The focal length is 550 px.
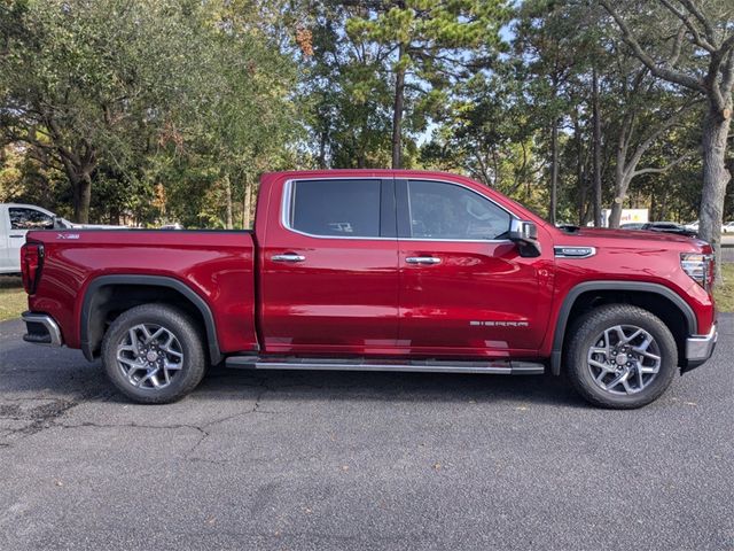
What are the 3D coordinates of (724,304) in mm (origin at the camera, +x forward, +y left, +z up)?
(9414, -6116, -501)

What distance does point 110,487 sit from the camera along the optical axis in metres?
3.25

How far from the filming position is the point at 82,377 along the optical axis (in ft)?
17.8

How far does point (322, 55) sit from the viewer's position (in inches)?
944

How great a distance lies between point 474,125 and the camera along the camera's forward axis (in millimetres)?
25906

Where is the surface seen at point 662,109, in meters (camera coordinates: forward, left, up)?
(22.47, -12.07, 6.77)

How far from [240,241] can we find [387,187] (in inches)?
50.6

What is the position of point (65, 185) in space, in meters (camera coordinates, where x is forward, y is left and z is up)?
(26.19, 14.34, 4.29)

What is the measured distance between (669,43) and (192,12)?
12847 millimetres

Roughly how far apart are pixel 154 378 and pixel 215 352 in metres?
0.57

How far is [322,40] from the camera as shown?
77.1 feet

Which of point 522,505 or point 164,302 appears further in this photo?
point 164,302

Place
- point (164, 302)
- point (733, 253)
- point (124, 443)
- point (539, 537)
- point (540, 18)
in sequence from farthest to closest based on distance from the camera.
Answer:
point (733, 253) → point (540, 18) → point (164, 302) → point (124, 443) → point (539, 537)

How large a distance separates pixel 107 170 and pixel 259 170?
804 cm

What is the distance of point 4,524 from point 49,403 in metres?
2.00

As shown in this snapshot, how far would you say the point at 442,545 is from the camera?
2666mm

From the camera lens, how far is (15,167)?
83.7 feet

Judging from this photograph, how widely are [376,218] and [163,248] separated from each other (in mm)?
1754

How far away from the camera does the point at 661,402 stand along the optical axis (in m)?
4.62

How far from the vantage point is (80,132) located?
510 inches

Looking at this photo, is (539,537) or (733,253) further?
(733,253)

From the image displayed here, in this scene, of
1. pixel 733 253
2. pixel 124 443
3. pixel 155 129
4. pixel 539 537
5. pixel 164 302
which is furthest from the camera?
pixel 733 253

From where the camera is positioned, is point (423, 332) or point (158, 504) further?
point (423, 332)
